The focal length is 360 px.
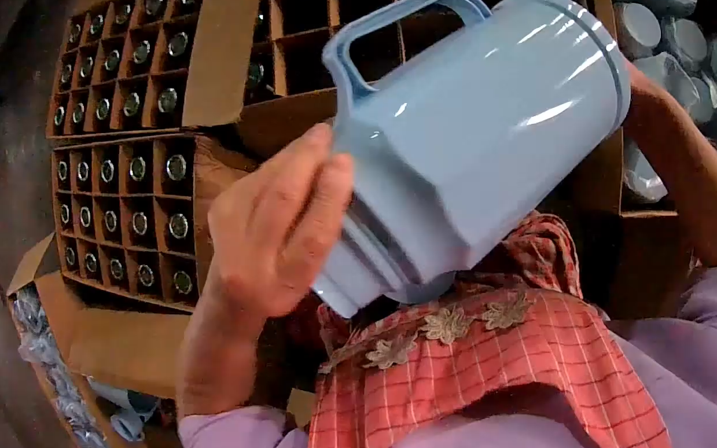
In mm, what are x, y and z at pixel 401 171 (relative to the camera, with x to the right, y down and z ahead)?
(20, -25, 169)

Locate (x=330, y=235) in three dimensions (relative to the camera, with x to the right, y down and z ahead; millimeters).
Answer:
(-13, 5, 171)

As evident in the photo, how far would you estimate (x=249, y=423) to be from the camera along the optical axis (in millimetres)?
258

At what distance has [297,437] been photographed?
0.238 metres

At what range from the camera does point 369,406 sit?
21.8 centimetres

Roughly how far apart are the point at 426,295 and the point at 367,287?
7.01 inches

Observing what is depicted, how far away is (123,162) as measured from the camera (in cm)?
67.2

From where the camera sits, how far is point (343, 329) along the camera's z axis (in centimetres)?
42.8

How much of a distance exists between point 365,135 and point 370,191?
29 mm

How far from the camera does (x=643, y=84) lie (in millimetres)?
194

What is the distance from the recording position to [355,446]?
0.669 feet

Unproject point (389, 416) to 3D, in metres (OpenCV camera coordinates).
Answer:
(0.018, 0.124, 0.207)

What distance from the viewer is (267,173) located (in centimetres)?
17.4

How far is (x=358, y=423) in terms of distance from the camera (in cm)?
22.1
